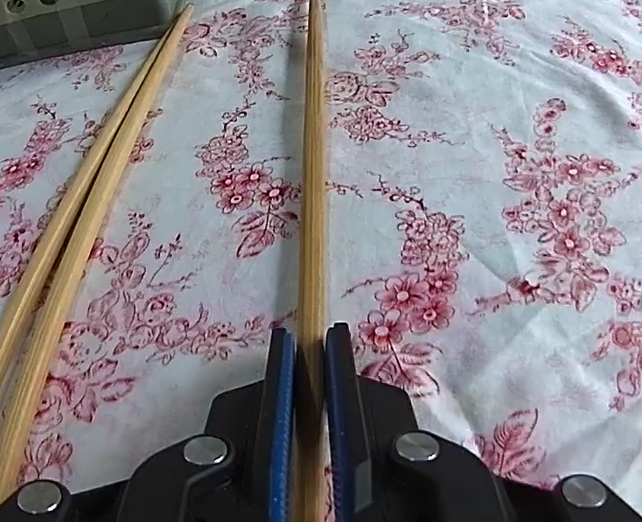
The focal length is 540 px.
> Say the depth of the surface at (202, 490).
~76 mm
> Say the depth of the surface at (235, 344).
~136 mm
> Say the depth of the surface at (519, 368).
~127 mm
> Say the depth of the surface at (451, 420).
~121 mm
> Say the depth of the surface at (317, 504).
~111 mm
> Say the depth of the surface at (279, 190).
~165 mm
